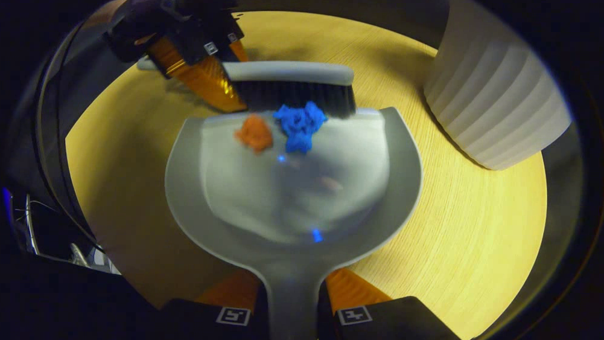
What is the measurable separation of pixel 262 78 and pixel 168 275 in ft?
0.800

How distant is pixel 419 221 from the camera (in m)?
0.156

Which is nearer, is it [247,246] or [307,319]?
[307,319]

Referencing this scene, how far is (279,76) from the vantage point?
0.484 feet

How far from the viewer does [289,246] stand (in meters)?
0.142

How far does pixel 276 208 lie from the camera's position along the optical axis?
0.518 feet

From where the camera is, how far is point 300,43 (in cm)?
28.5

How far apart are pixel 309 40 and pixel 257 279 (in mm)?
406

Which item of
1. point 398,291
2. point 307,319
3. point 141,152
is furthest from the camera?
point 141,152

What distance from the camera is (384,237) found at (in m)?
0.113

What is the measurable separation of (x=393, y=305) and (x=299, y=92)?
7.66 inches

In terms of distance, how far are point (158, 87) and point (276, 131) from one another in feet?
0.964

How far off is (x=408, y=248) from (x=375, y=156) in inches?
4.12

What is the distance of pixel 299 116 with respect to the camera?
0.172 meters

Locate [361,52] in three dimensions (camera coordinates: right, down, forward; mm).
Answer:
(107, -234, 269)

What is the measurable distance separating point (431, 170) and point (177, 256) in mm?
288

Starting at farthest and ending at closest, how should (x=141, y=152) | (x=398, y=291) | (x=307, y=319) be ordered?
(x=141, y=152) → (x=398, y=291) → (x=307, y=319)

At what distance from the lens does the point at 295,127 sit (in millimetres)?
171

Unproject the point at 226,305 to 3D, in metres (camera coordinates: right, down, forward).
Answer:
(-0.037, 0.078, 0.069)

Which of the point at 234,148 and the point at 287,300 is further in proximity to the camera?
the point at 234,148

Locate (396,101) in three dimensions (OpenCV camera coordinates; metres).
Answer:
(0.126, -0.104, 0.219)

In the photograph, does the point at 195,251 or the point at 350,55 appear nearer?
the point at 195,251

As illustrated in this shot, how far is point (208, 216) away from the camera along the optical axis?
0.477 feet
